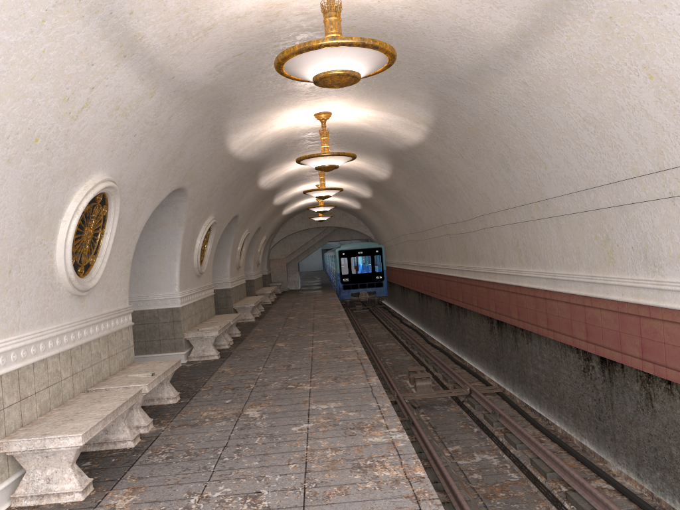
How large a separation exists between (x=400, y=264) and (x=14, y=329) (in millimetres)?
18397

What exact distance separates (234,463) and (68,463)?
4.20 ft

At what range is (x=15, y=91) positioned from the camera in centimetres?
384

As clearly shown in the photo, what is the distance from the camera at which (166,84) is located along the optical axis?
570 centimetres

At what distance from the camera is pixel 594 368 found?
7129 millimetres

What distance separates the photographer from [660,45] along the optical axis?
4137 mm

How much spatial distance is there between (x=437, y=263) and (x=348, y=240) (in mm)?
16669

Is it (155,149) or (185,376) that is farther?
(185,376)

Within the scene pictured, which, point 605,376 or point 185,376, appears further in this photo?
point 185,376

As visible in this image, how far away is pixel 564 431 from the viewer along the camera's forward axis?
26.4ft

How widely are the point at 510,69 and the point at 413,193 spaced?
851 centimetres

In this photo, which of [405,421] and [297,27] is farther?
[405,421]

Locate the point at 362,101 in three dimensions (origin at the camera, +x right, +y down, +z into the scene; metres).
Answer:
(0.35, -2.32, 8.90)

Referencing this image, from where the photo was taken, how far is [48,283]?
17.2 feet

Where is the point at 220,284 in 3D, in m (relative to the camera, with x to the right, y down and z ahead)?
(-3.31, 0.81, 16.24)

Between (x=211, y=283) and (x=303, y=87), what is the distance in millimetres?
6604

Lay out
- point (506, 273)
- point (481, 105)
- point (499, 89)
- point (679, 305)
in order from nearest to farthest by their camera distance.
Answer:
point (679, 305)
point (499, 89)
point (481, 105)
point (506, 273)

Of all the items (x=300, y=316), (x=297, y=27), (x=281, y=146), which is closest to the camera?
(x=297, y=27)

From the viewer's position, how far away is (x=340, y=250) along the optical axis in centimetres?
2555

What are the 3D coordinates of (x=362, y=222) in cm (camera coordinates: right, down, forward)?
(109, -162, 2895)

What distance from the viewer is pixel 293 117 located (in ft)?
31.5

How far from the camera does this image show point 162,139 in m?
6.75

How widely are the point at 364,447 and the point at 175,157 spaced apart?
14.8 ft
